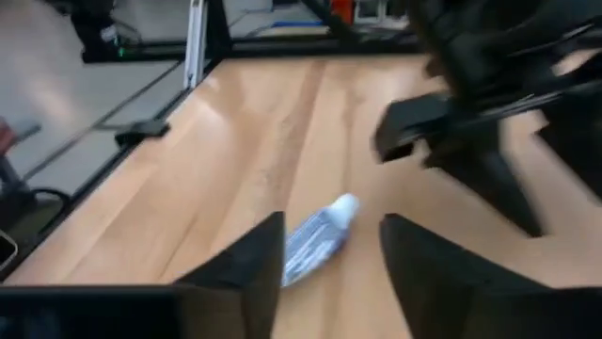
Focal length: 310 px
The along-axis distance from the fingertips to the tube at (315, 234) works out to 7.4 centimetres.
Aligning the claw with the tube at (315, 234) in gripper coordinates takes 0.2 centimetres left and 5.2 centimetres down.
